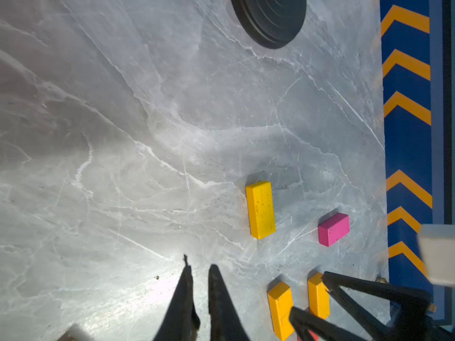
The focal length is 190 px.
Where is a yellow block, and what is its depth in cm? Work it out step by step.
Pixel: (258, 191)
Edge pixels: (257, 182), (264, 237)
Size in pixels = √((264 − 257)² + (237 − 182)²) = 55 px
Actual size ≈ 6.4 cm
Depth = focal length × actual size ÷ size in pixels = 190 × 6.4 ÷ 55 = 22.1 cm
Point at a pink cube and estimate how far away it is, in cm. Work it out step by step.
Pixel: (334, 229)
Edge pixels: (327, 220), (340, 238)
Size in pixels = √((340 − 327)² + (238 − 220)²) = 22 px
Actual size ≈ 3.6 cm
Depth = focal length × actual size ÷ size in pixels = 190 × 3.6 ÷ 22 = 31.1 cm
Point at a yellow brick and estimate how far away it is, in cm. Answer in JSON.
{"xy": [319, 296], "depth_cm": 29.0}
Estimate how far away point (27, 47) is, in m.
0.134
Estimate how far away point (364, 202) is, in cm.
37.2
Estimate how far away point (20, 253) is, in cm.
13.7
